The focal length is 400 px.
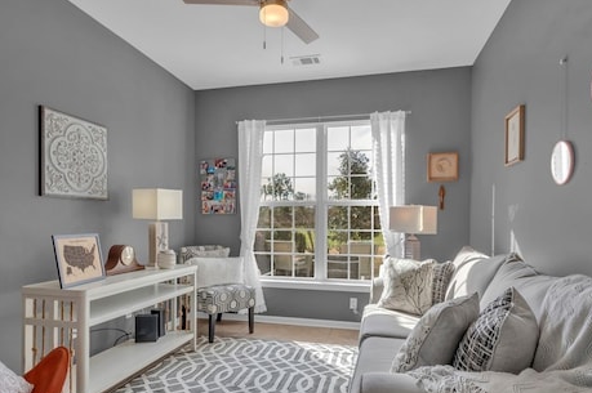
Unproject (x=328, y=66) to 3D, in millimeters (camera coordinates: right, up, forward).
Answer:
(321, 1309, 4072)

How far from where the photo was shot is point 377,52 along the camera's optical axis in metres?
3.76

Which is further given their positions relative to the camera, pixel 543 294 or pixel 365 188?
pixel 365 188

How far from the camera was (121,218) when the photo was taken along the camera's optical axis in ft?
11.2

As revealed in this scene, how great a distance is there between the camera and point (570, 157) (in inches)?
77.8

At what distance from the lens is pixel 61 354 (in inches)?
69.1

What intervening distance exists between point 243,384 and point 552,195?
2.25 m

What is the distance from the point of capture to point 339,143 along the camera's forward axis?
4468 millimetres

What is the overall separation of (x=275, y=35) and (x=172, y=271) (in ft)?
6.99

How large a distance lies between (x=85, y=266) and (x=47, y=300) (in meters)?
0.29

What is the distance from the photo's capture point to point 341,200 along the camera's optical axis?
4435 millimetres

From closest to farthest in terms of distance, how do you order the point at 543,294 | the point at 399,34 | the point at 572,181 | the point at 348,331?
the point at 543,294 < the point at 572,181 < the point at 399,34 < the point at 348,331

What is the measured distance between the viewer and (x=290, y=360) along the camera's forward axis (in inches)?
125

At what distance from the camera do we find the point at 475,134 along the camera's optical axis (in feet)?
13.0

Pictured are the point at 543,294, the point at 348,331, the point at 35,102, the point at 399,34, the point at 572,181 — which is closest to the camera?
the point at 543,294

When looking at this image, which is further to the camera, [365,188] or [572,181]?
[365,188]

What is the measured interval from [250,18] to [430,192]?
8.01ft

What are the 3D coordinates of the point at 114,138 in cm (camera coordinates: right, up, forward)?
(-154, 49, 334)

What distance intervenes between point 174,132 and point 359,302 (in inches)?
107

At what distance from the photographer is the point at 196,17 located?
10.1ft

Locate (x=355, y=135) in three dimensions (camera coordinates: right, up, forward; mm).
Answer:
(650, 663, 4432)

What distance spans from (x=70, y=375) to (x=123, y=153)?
1.86 m
